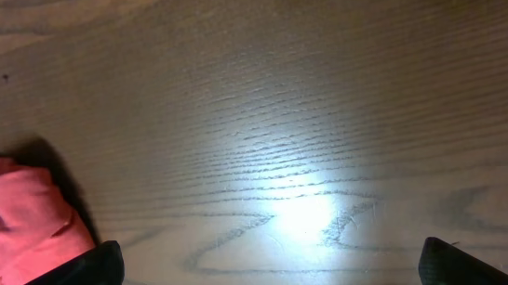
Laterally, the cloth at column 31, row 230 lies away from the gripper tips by 0.20 m to the left.
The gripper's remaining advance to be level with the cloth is 0.13 m.
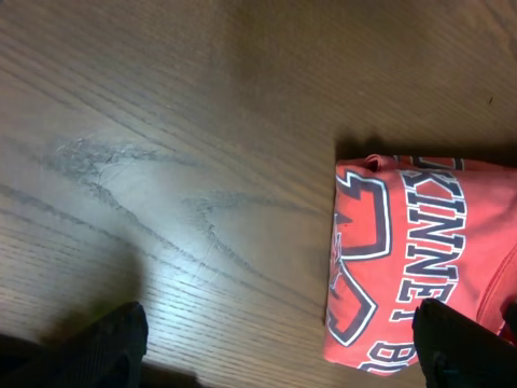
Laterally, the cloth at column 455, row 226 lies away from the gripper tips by 0.12 m to the right.
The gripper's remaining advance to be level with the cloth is 0.14 m.
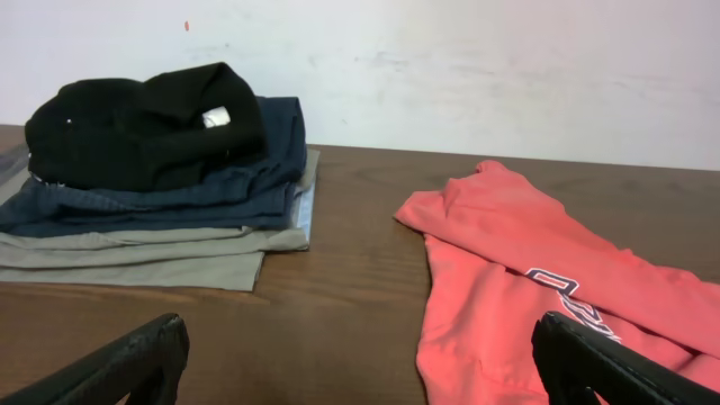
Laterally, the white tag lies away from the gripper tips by 0.17 m to the left.
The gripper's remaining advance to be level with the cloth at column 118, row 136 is 0.28 m.
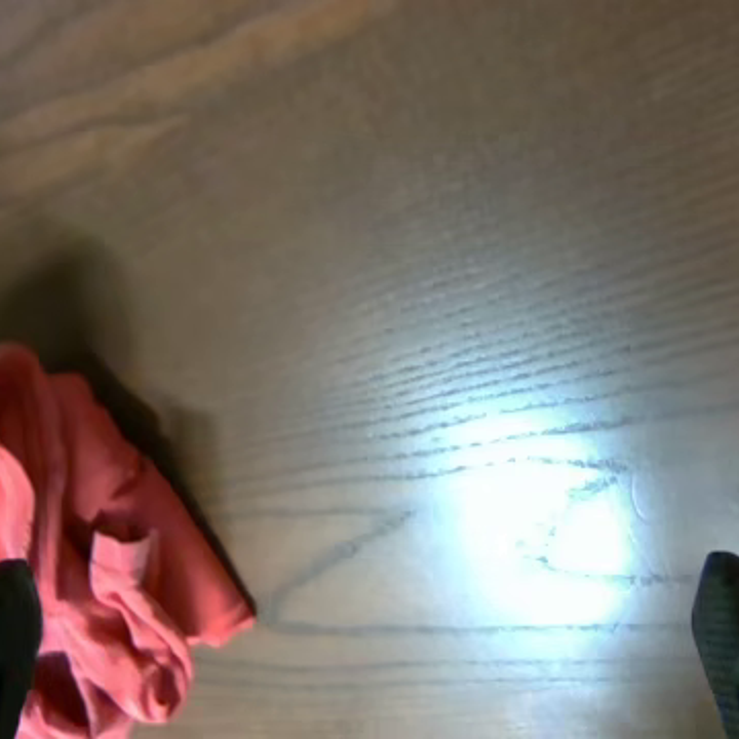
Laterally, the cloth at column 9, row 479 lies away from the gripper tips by 0.14 m to the left.
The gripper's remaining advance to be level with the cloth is 0.14 m.
